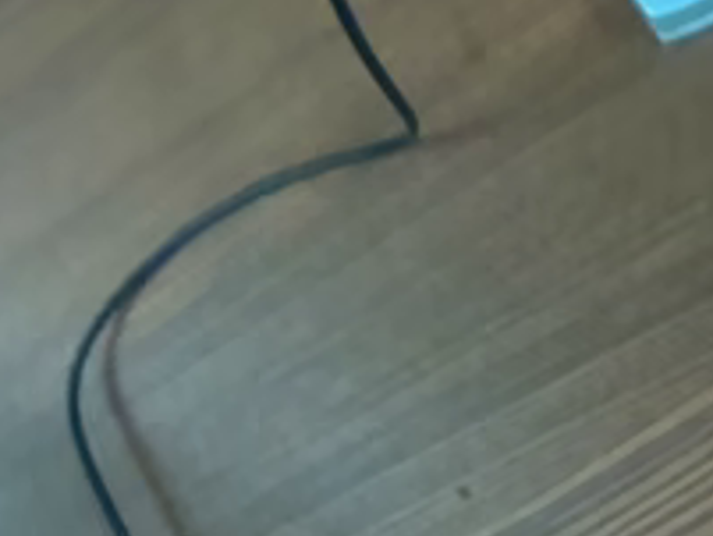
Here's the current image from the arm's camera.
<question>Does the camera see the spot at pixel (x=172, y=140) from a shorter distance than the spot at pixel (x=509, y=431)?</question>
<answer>no</answer>
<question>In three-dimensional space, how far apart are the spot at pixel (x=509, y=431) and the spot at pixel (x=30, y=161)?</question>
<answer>21.5 cm</answer>
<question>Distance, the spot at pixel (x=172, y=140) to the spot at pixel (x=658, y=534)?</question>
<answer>21.7 cm</answer>
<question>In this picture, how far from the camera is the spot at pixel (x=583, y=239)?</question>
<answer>35.6 cm</answer>
